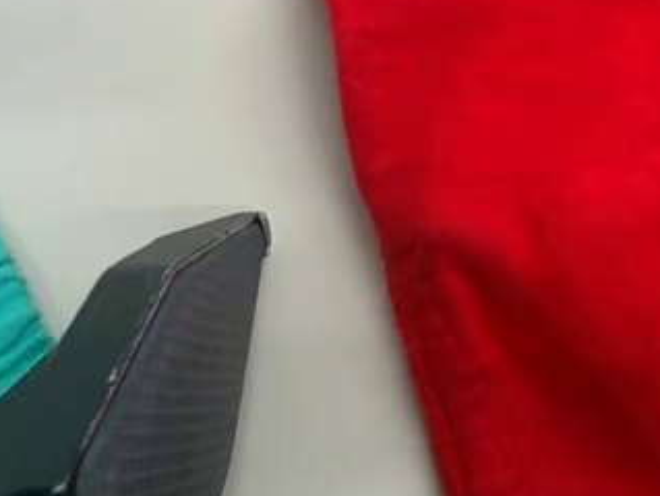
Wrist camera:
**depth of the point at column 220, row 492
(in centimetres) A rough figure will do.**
8 cm

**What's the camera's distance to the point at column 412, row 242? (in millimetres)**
93 mm

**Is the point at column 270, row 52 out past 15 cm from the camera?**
no

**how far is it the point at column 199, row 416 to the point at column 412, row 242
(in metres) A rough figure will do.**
0.03 m

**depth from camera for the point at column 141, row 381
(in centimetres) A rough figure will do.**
7 cm

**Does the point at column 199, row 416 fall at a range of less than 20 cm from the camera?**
yes

